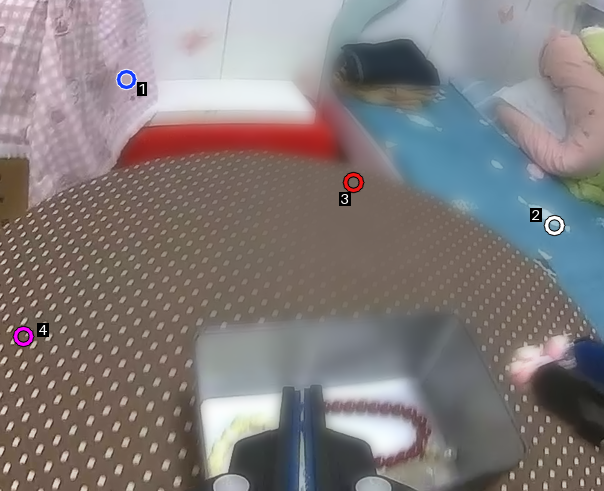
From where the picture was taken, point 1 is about 116.1 centimeters away.
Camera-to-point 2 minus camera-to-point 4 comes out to 81.1 centimeters.
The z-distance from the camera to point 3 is 46.3 centimeters.
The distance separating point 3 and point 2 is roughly 86.6 centimeters.
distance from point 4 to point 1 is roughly 110.3 centimeters
